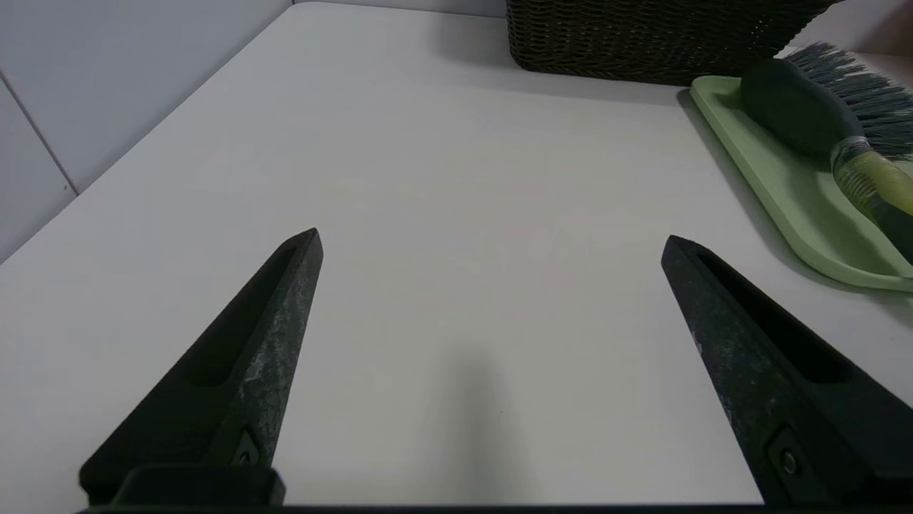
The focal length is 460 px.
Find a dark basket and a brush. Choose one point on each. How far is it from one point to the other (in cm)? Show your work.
Dark basket: pixel (664, 41), depth ≈ 40.1 cm
Brush: pixel (829, 106), depth ≈ 32.5 cm
Offset across the image ≈ 11.7 cm
Depth offset = 40.1 − 32.5 = 7.6 cm
Distance = √(offset across the image² + depth offset²) = √(11.7² + 7.6²) = 14.0 cm
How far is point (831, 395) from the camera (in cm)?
7.1
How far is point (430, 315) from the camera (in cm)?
22.4
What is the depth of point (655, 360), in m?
0.214
